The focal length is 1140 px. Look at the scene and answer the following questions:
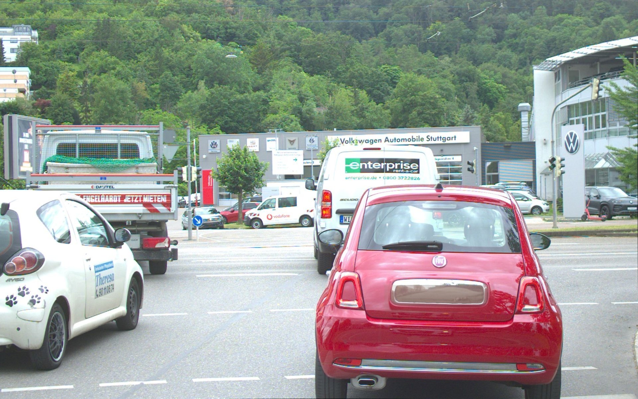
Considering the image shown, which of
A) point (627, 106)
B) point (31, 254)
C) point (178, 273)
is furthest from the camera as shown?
point (627, 106)

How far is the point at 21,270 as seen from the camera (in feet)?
28.2

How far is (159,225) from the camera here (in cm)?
1829

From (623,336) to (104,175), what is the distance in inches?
360

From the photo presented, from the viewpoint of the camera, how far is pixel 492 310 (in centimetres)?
676

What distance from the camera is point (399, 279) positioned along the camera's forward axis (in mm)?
7052

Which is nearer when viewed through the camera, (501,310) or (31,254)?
(501,310)

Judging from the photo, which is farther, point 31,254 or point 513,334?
point 31,254

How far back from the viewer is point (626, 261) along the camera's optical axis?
20.4 metres

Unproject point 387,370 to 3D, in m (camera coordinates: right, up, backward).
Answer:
(0.43, -1.04, -6.83)

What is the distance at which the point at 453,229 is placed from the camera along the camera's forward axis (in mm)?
7002

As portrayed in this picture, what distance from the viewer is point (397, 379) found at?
6.88 meters

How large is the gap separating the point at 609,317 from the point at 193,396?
6.21m

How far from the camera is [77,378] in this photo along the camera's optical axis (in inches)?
351

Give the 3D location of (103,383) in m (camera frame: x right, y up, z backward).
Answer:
(-1.62, -1.42, -8.67)

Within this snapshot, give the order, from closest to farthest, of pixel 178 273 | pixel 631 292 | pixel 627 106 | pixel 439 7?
pixel 631 292, pixel 178 273, pixel 439 7, pixel 627 106

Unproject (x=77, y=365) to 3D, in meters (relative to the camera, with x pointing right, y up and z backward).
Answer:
(-2.01, -1.42, -9.54)

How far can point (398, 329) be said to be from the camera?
272 inches

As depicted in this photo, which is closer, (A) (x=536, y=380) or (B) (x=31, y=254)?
(A) (x=536, y=380)

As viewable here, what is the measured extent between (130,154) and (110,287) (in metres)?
8.42

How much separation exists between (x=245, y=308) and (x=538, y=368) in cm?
689

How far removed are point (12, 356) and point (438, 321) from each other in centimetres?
350

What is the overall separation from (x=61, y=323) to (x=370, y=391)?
129 inches
